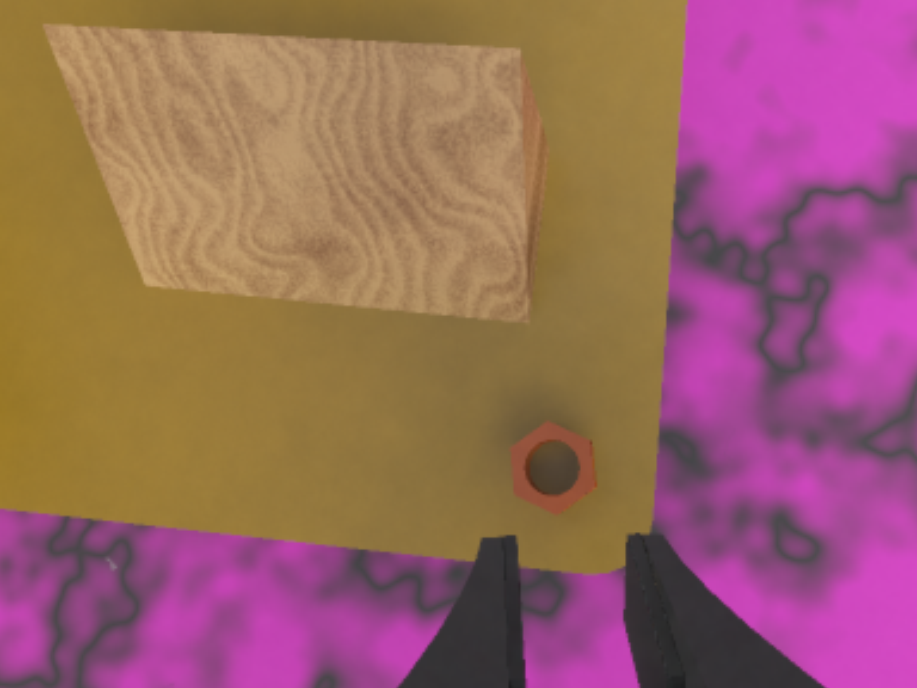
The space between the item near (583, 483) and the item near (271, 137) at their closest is 1.7 centimetres.
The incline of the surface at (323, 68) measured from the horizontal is 52 degrees.
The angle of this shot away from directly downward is 14 degrees.
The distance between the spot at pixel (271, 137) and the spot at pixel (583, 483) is 7.2 centimetres.
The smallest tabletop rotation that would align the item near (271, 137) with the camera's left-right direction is 8 degrees.
